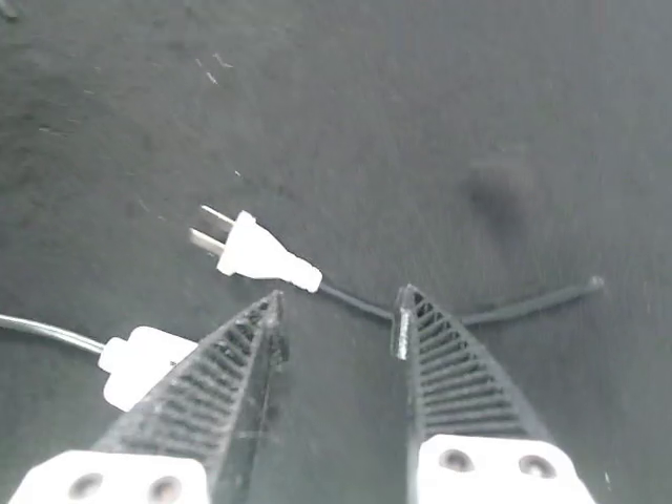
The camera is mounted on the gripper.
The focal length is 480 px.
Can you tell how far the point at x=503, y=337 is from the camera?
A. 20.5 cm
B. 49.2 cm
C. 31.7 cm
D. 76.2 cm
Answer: A
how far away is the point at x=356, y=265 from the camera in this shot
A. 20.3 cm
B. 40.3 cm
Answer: A
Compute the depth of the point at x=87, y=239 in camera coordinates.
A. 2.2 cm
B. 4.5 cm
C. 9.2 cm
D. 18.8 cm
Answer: D
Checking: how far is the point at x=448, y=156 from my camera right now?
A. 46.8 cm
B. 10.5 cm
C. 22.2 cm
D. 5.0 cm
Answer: C
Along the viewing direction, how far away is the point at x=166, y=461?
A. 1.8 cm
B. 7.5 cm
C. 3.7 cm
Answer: B
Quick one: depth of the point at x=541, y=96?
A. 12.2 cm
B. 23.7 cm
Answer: B
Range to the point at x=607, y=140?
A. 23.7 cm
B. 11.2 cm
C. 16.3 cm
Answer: A
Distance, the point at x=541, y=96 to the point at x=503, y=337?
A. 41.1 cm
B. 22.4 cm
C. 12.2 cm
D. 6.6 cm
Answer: C
